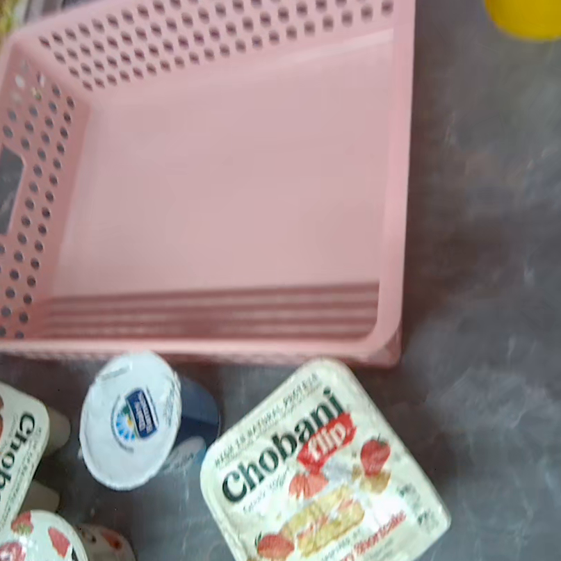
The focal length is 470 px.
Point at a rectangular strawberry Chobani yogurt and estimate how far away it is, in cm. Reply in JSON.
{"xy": [328, 509], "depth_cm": 24.7}
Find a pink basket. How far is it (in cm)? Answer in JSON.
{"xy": [179, 214], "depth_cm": 38.0}
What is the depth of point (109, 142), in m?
0.430
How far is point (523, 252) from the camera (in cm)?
28.0
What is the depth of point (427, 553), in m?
0.263
